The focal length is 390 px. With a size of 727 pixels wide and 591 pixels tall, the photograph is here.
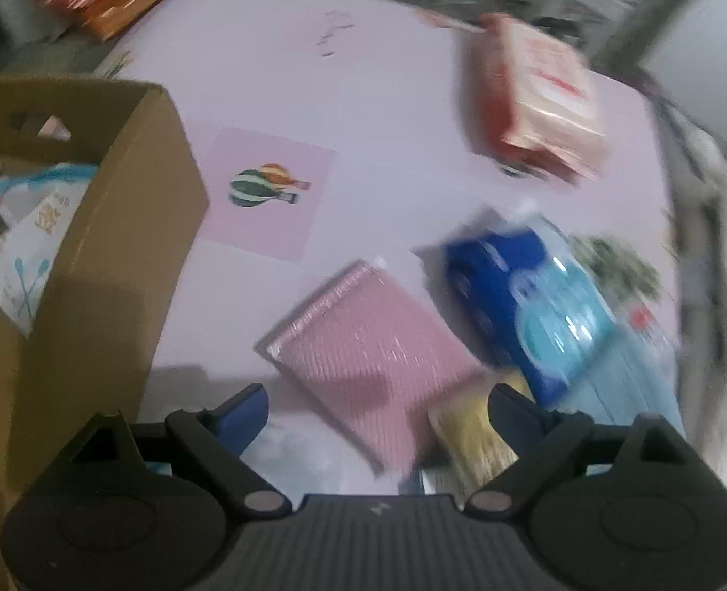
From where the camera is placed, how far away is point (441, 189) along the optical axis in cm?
28.0

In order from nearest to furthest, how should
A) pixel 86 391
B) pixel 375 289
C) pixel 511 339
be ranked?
pixel 86 391 → pixel 511 339 → pixel 375 289

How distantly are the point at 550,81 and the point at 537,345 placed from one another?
23.5cm

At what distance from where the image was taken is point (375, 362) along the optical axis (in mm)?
231

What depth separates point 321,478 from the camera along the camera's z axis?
0.692ft

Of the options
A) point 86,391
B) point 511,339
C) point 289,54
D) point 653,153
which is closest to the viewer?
point 86,391

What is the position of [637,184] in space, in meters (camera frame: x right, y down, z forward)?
(0.287, -0.119, 0.321)

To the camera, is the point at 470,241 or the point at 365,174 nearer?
the point at 470,241

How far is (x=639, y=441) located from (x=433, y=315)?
0.187 m

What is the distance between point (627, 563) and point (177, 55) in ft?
1.377

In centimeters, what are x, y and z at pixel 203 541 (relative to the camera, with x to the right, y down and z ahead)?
(-2.6, 3.9, 4.9)

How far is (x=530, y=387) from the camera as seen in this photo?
0.212m

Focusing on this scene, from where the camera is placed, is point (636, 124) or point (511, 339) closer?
point (511, 339)

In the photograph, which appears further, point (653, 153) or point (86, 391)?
point (653, 153)

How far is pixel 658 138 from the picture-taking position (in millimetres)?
358

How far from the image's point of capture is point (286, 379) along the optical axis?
225mm

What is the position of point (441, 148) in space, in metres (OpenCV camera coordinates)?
(0.062, -0.119, 0.291)

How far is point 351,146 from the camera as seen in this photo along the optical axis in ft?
0.910

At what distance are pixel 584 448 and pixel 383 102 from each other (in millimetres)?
297

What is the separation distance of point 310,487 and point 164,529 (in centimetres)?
17.4

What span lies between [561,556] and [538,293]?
18.9cm

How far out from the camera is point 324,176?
0.266 metres

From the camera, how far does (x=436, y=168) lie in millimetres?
284
